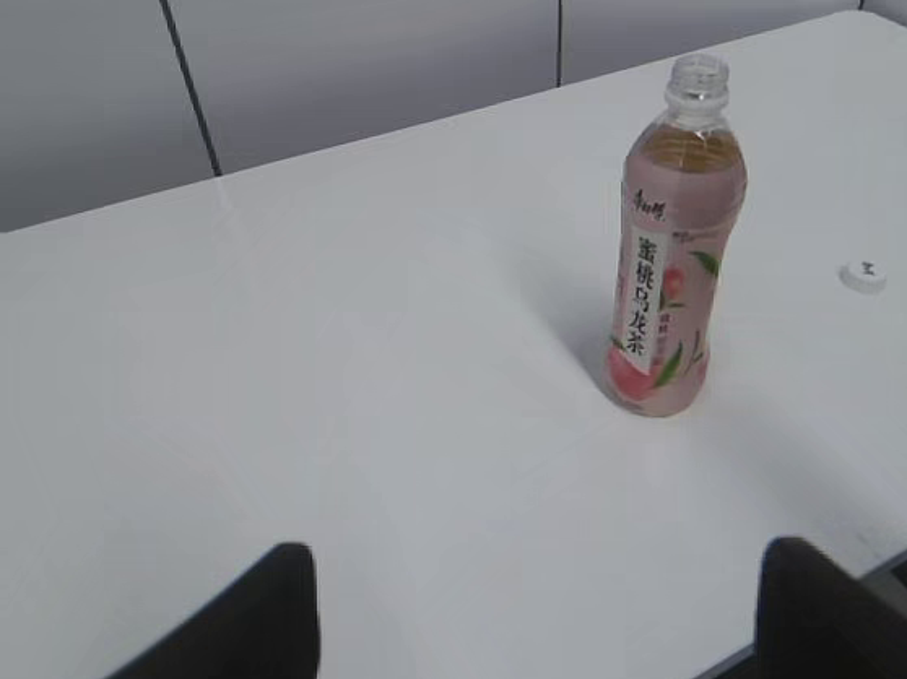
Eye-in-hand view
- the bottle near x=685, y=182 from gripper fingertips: 298 millimetres
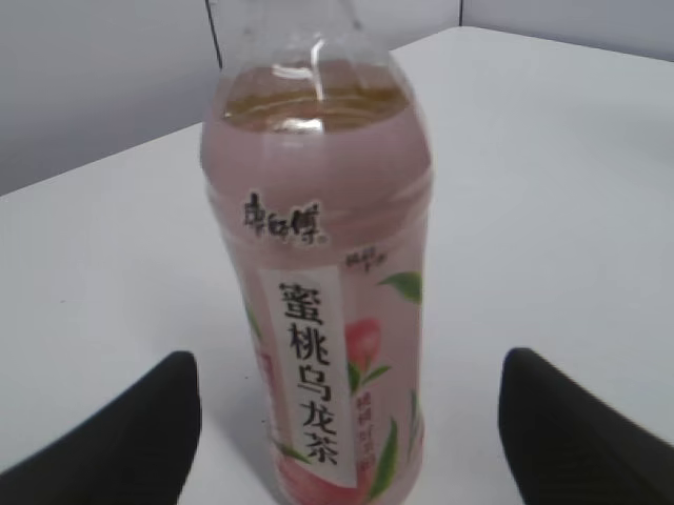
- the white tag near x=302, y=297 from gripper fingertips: 25 millimetres
